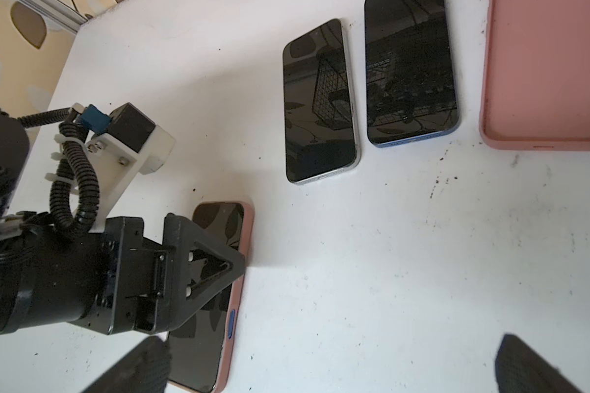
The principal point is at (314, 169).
[request] State the position of the smaller phone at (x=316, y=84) relative to the fingertips of the gripper as x, y, z values in centimeters, with the camera axes being x right, y down, z forward.
[reply] (-1.1, -12.3, 21.2)
